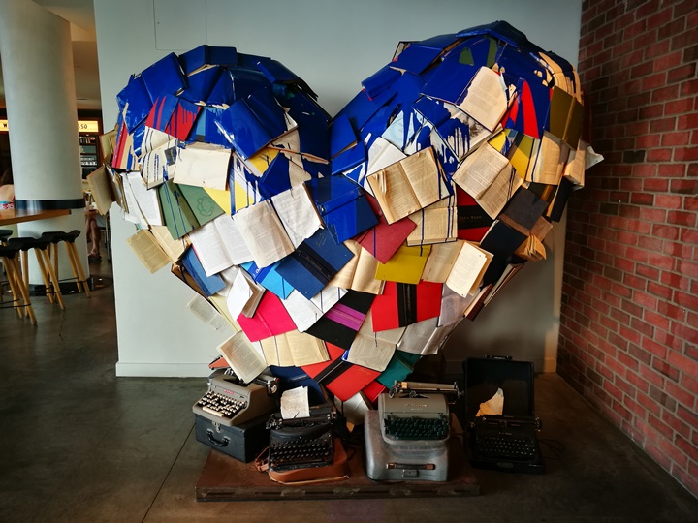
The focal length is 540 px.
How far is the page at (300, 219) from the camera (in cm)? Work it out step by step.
Edges: (286, 190), (310, 238)
Real span ≈ 22.6 cm
Span in pixels = √((310 − 286)² + (238 − 190)²) = 54 px
Depth = focal length × real span / span in pixels = 540 × 22.6 / 54 = 226.0 cm
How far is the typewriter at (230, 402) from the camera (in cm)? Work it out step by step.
Edges: (195, 402), (278, 406)
Real span ≈ 39.0 cm
Span in pixels = √((278 − 195)² + (406 − 402)²) = 83 px
Depth = focal length × real span / span in pixels = 540 × 39.0 / 83 = 253.7 cm
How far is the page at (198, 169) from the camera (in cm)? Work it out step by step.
Edges: (175, 161), (228, 169)
Real span ≈ 23.0 cm
Span in pixels = √((228 − 175)² + (169 − 161)²) = 54 px
Depth = focal length × real span / span in pixels = 540 × 23.0 / 54 = 230.0 cm
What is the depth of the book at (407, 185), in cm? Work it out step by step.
Edges: (376, 200), (441, 169)
Real span ≈ 30.4 cm
Span in pixels = √((441 − 376)² + (200 − 169)²) = 72 px
Depth = focal length × real span / span in pixels = 540 × 30.4 / 72 = 228.0 cm
